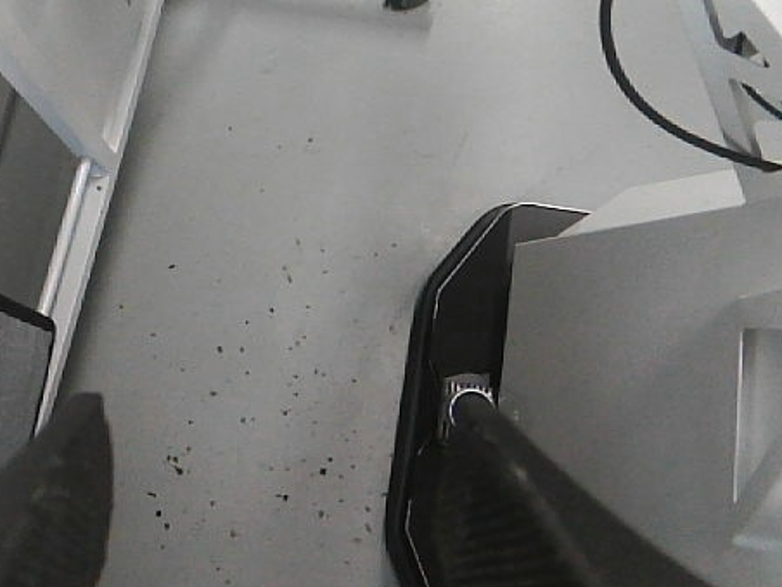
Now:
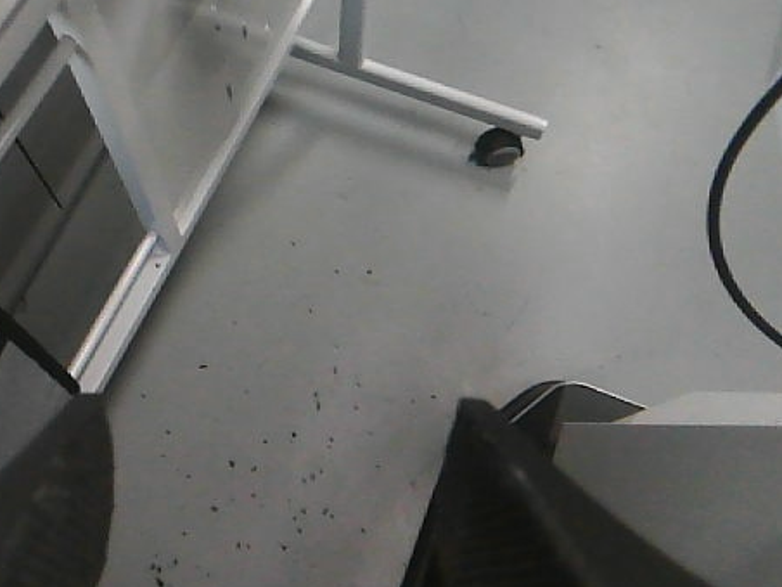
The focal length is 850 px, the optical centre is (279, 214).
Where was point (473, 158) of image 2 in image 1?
[388, 4]
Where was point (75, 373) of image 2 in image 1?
[46, 307]
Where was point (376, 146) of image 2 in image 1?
[290, 12]
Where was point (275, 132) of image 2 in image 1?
[188, 17]
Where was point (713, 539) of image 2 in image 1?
[661, 323]
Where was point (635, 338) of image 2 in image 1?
[572, 146]
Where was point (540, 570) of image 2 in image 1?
on the gripper
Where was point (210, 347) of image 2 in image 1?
[173, 247]
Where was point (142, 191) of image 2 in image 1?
[64, 122]
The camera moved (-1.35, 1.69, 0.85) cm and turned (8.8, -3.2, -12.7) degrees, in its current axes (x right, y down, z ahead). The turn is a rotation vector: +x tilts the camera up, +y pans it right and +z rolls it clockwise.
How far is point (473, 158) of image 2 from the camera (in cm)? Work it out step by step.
Same point in image 1: (388, 4)
Lens distortion: small
Without the rotation = (388, 4) rotated by (-8.8, 3.2, 12.7) degrees = (462, 170)
Parallax in y = 170 - 158 = 12 px
Pixels from centre = 170 - 214 = -44 px
Depth = (focal length × move down - pixels from centre × move ahead) / parallax = (850 × 1.69 - (-44) × 0.85) / 12 = (1436.5 - (-37.4)) / 12 = 1473.9 / 12 = 122.8 cm
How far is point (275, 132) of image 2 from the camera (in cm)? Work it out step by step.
Same point in image 1: (188, 17)
Lens distortion: small
Without the rotation = (188, 17) rotated by (-8.8, 3.2, 12.7) degrees = (267, 141)
Parallax in y = 141 - 132 = 9 px, too small to triangulate
Depth by eye ≈ 125.5 cm
